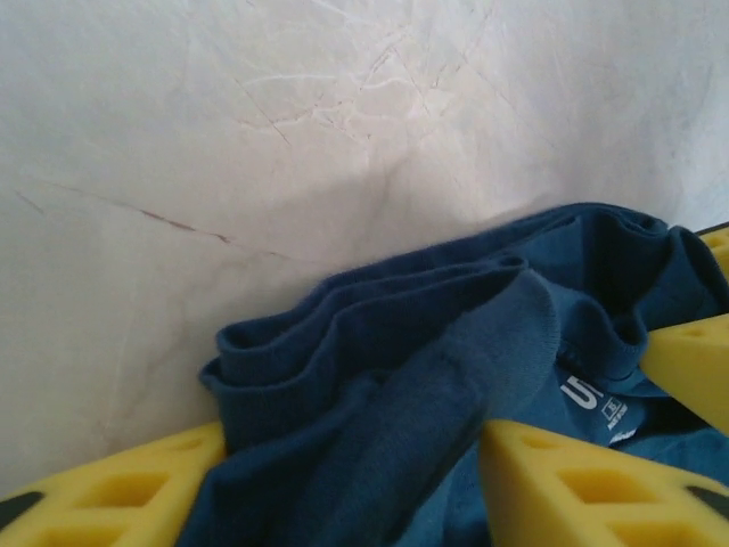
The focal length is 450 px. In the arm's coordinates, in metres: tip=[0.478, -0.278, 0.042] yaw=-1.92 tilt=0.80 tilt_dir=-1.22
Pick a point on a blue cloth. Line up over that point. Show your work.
Blue cloth: at (358, 396)
Where the gripper would land: (361, 444)
Gap right in the picture ≈ -0.004 m
Gap up in the picture ≈ 0.011 m
Picture right, in the arm's axes = (cos(yaw), sin(yaw)) = (cos(-1.92), sin(-1.92)) = (-0.342, -0.940)
Picture up, in the arm's axes = (-sin(yaw), cos(yaw)) = (0.940, -0.342)
Move = gap right × picture right + gap up × picture up = -0.004 × (-0.342, -0.940) + 0.011 × (0.940, -0.342) = (0.012, 0.000) m
Goal = tip + move = (0.478, -0.278) + (0.012, 0.000) = (0.490, -0.278) m
Length of the move = √(0.012² + 0.000²) = 0.012 m
Lined up before moving (within 0.02 m)? 0.012 < 0.02, so yes
